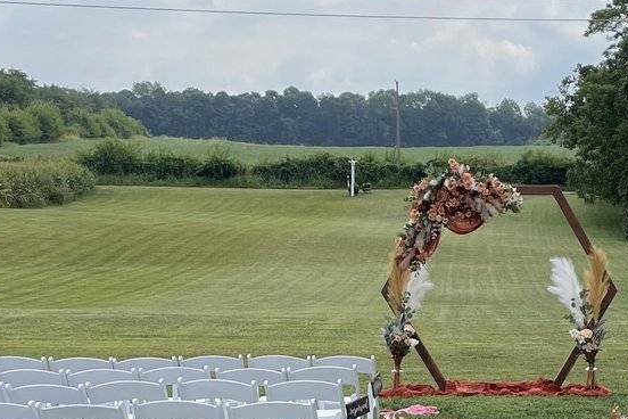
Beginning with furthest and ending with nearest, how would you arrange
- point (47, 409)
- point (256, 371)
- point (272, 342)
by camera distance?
point (272, 342), point (256, 371), point (47, 409)

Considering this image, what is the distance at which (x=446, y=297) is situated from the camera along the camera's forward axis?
34.6m

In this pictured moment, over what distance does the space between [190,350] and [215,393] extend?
1118 cm

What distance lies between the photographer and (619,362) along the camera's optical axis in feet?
59.3

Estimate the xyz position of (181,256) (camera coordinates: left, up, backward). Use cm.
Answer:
(499, -177, -4967)

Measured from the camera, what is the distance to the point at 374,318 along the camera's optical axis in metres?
26.3

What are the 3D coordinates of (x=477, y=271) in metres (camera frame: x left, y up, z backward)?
(-5.70, -2.18, -44.20)

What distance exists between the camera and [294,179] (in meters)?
78.5

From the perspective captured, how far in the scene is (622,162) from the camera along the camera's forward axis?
209ft

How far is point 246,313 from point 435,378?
13.2 meters

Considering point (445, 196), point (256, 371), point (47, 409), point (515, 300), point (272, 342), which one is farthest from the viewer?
point (515, 300)

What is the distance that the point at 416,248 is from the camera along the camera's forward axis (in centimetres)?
1493

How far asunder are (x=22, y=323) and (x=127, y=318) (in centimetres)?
210

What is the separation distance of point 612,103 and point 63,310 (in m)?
41.8

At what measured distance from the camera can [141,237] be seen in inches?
2130

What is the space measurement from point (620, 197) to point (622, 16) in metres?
11.6

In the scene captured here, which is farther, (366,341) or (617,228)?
(617,228)

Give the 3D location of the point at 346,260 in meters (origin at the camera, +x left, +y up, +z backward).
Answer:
(-1.25, -1.91, -48.49)

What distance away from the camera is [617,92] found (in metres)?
64.1

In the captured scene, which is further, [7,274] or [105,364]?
[7,274]

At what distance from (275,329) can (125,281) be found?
699 inches

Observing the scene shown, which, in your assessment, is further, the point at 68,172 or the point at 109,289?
the point at 68,172

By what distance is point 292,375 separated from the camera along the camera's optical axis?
10.3 m
